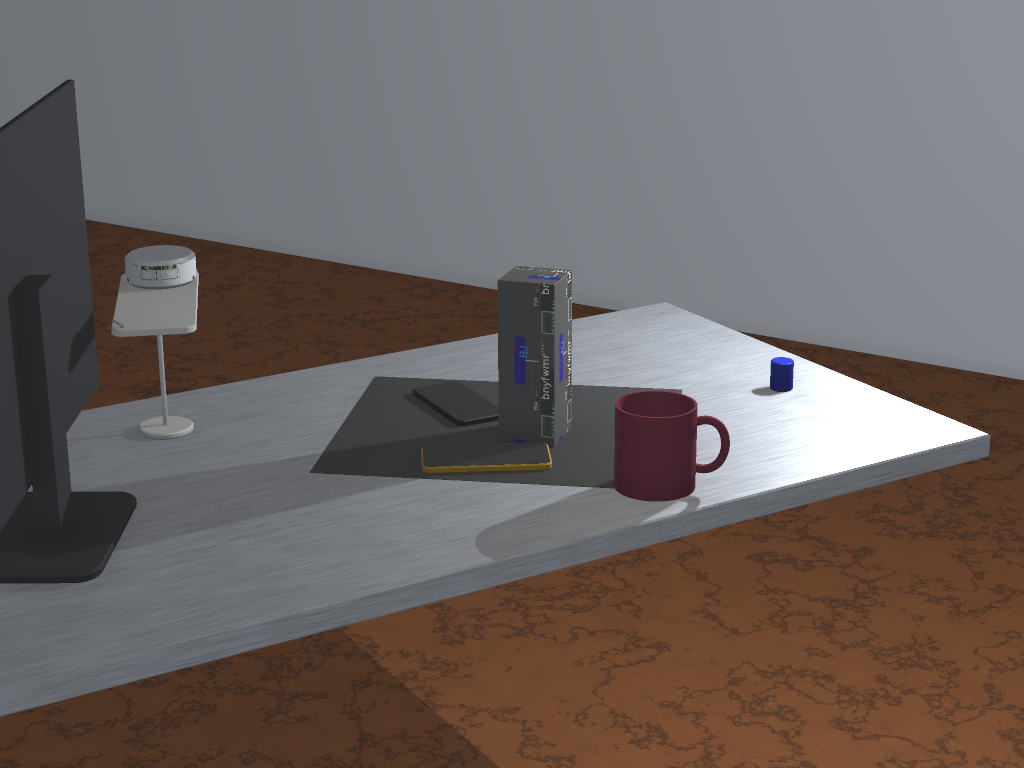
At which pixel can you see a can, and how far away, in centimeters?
(160, 267), 221.3 centimeters

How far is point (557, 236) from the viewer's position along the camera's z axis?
5.36 meters

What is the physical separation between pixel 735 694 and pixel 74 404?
4.871 ft

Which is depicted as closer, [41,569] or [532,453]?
[41,569]

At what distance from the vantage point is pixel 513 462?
6.933 feet

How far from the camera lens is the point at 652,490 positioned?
2.02 m

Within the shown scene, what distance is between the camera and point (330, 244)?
5834mm

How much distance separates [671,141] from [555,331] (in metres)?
3.02

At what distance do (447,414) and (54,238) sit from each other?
1.768ft

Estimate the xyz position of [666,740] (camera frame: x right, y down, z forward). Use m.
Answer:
(0.252, 0.583, 3.011)

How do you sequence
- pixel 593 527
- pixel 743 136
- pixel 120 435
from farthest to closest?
1. pixel 743 136
2. pixel 120 435
3. pixel 593 527

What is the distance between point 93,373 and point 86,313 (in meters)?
0.08

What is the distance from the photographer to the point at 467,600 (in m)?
3.51

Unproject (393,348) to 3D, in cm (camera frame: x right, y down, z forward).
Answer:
(-32.1, -9.6, 499.6)

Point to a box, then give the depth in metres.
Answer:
[534,354], 2.151 metres

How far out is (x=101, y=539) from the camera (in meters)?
1.91

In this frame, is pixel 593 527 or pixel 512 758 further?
pixel 512 758

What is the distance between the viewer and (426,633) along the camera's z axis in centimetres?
338.1

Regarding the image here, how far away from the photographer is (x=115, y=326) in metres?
2.08
